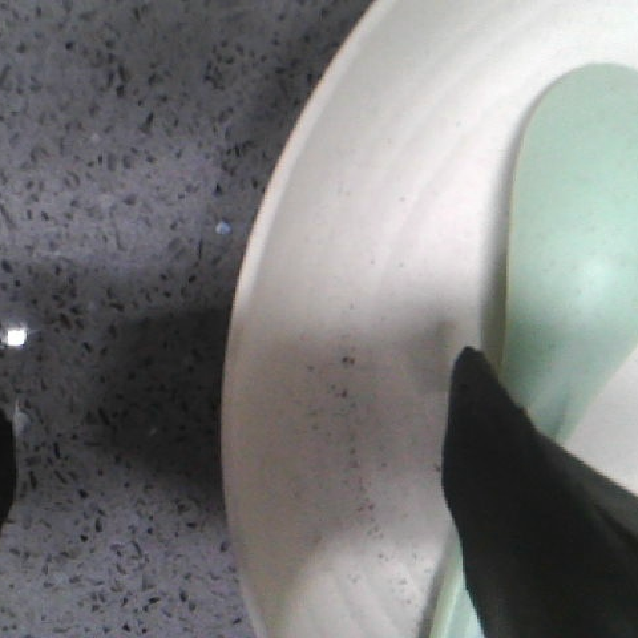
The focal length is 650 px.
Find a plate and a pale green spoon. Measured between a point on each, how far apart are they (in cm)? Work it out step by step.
Plate: pixel (371, 275), depth ≈ 13.6 cm
Pale green spoon: pixel (586, 259), depth ≈ 13.3 cm
Difference across the image ≈ 4.3 cm
Depth difference = 13.6 − 13.3 = 0.3 cm
Straight-line distance = √(difference across the image² + depth difference²) = √(4.3² + 0.3²) = 4.3 cm
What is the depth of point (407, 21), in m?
0.109
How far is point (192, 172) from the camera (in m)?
0.139
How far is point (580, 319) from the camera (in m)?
0.136
